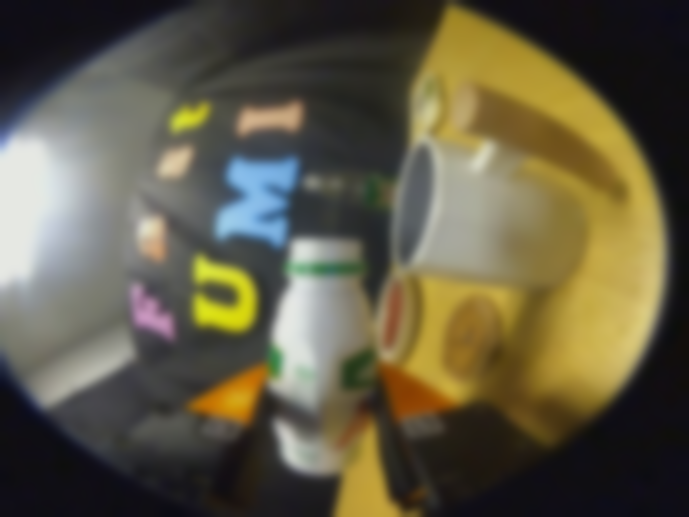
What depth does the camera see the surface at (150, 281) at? approximately 865 mm
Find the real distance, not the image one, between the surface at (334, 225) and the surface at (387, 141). approximately 397 mm
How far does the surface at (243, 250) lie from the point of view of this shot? approximately 810 mm
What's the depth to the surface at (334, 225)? approximately 776 mm
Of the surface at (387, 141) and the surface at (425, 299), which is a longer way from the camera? the surface at (387, 141)
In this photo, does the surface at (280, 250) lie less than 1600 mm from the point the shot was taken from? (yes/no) yes
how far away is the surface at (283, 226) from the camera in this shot approximately 789 mm
